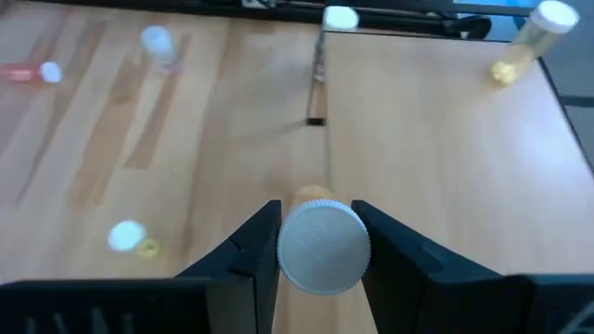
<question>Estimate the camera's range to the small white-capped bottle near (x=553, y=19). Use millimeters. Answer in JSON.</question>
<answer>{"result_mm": 202}</answer>
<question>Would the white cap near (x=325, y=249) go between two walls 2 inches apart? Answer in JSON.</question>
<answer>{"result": true}</answer>
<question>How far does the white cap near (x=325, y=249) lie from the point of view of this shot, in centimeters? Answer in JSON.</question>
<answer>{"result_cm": 8.1}</answer>
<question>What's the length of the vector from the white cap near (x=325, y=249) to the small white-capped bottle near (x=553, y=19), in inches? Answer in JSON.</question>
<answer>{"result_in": 9.4}</answer>
